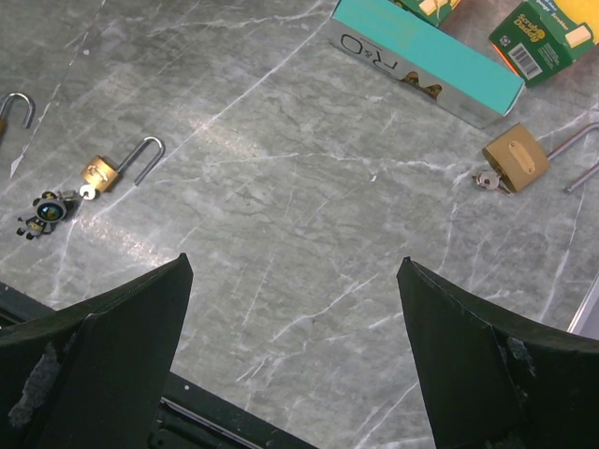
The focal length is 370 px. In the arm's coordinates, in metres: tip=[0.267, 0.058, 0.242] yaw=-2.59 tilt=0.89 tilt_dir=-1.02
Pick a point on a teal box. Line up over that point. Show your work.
Teal box: at (384, 35)
Spot straight below the gripper: (303, 243)
Gap right in the picture ≈ 0.075 m
Gap up in the picture ≈ 0.194 m
Picture right, in the arm's axes = (cos(yaw), sin(yaw)) = (cos(-2.59), sin(-2.59)) = (-0.852, -0.524)
Picture up, in the arm's axes = (-sin(yaw), cos(yaw)) = (0.524, -0.852)
Move = gap right × picture right + gap up × picture up = 0.075 × (-0.852, -0.524) + 0.194 × (0.524, -0.852) = (0.038, -0.205) m
New position = tip + move = (0.267, 0.058) + (0.038, -0.205) = (0.305, -0.147) m
Distance to move = √(0.038² + (-0.205)²) = 0.208 m
Already lined up (within 0.02 m)? 0.208 ≥ 0.02, so no
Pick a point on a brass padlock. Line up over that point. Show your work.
Brass padlock: at (98, 173)
Spot straight below the gripper: (303, 243)
Gap right in the picture ≈ -0.207 m
Gap up in the picture ≈ 0.071 m
Picture right, in the arm's axes = (cos(yaw), sin(yaw)) = (cos(-2.59), sin(-2.59)) = (-0.852, -0.524)
Picture up, in the arm's axes = (-sin(yaw), cos(yaw)) = (0.524, -0.852)
Move = gap right × picture right + gap up × picture up = -0.207 × (-0.852, -0.524) + 0.071 × (0.524, -0.852) = (0.214, 0.048) m
New position = tip + move = (0.267, 0.058) + (0.214, 0.048) = (0.481, 0.106) m
Distance to move = √(0.214² + 0.048²) = 0.219 m
Already lined up (within 0.02 m)? 0.219 ≥ 0.02, so no
